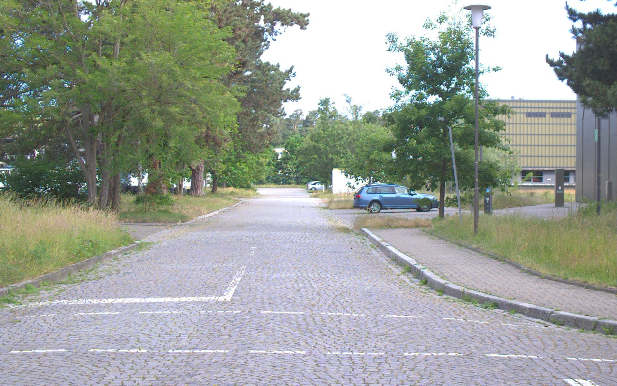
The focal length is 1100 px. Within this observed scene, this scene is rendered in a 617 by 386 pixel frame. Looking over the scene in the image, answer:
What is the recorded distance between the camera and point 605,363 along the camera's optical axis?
9.94 meters

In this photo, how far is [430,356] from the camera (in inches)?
390

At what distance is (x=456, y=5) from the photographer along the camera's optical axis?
1473 inches

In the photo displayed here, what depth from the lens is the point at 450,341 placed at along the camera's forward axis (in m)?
11.1

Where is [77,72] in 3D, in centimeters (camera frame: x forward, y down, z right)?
(4204, -441, -872)

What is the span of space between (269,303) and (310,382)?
5.45 meters

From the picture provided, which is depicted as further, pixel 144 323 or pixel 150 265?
pixel 150 265

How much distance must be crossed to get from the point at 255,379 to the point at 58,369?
65.5 inches

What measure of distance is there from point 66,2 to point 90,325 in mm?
38126

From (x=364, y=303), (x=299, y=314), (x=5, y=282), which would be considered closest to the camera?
(x=299, y=314)

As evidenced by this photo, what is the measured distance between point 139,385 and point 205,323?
371cm

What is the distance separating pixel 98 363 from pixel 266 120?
62.0 m

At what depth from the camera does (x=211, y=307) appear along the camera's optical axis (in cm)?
1340

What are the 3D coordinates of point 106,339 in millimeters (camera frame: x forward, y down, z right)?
(10661, 1446, -1938)

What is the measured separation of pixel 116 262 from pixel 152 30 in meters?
17.6

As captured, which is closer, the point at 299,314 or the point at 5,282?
the point at 299,314

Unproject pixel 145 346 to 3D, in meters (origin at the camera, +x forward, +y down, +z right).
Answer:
(10.29, 1.46, -1.51)

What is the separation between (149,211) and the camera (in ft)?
153

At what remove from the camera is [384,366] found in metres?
9.23

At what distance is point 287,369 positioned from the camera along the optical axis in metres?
9.03

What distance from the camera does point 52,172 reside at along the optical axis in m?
41.8

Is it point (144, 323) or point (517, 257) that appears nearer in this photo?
point (144, 323)

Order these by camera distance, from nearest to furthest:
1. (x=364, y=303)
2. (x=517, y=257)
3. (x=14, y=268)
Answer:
(x=364, y=303) < (x=14, y=268) < (x=517, y=257)
